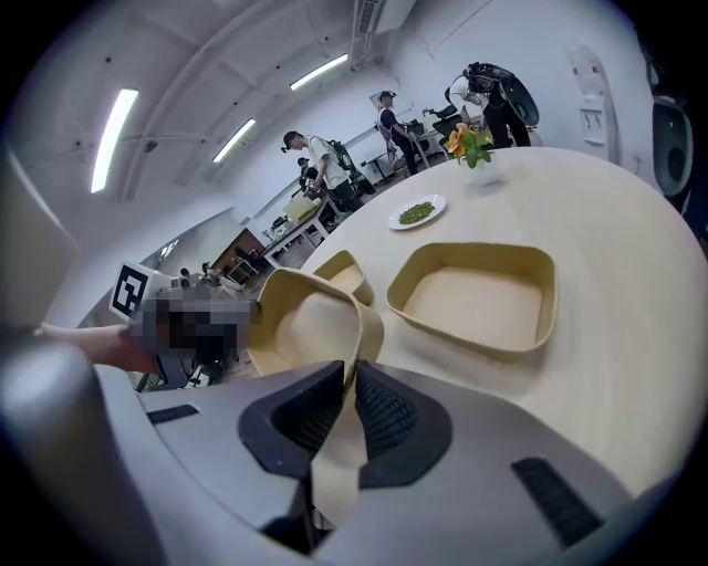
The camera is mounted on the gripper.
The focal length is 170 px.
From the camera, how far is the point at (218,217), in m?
around 4.16 m
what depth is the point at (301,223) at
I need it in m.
around 1.62 m
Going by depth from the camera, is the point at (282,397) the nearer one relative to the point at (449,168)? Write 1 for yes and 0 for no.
1
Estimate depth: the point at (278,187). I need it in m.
around 4.23 m
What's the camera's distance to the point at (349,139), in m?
around 3.76 m
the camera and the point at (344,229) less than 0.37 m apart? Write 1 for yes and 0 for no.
0
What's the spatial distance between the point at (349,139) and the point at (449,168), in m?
around 4.66 m
